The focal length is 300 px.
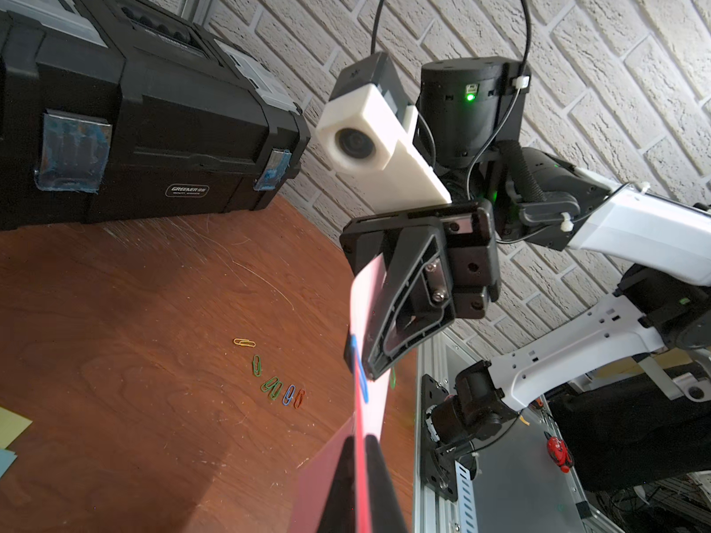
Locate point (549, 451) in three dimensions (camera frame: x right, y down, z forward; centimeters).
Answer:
(47.1, 41.8, 70.0)

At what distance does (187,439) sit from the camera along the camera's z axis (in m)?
0.281

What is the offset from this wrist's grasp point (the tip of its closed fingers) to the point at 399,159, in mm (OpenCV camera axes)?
(21, -107, 68)

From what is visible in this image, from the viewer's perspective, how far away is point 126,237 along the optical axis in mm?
367

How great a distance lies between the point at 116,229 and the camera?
36.5cm

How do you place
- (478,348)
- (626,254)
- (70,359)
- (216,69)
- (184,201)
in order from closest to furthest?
1. (70,359)
2. (626,254)
3. (216,69)
4. (184,201)
5. (478,348)

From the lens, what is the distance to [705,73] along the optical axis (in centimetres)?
46.1

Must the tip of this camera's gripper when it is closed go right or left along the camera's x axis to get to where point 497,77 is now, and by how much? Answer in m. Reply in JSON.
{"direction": "right", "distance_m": 0.096}

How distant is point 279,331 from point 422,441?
27.8 centimetres

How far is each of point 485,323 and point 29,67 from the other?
809 mm

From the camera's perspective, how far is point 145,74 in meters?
0.284

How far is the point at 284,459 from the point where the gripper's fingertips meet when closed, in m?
0.282

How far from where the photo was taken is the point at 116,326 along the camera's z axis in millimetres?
302

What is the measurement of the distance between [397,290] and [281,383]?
281mm

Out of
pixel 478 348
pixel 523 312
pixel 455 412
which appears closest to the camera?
pixel 455 412

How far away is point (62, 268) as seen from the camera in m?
0.304

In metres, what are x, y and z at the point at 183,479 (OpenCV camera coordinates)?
(-0.150, 0.175, 0.261)

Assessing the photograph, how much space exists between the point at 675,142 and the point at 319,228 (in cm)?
68.0

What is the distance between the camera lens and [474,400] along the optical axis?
0.433 metres

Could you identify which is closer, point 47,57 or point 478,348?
point 47,57

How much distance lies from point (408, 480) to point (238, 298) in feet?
1.095

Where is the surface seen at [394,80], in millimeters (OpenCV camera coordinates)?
(20, -88, 154)

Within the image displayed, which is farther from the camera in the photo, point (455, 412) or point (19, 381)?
point (455, 412)

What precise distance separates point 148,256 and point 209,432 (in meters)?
0.210

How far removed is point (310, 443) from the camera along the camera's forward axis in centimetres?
35.4

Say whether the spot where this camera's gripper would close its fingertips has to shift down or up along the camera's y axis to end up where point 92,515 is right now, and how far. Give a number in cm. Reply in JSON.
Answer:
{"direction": "down", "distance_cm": 11.6}

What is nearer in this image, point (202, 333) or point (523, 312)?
point (202, 333)
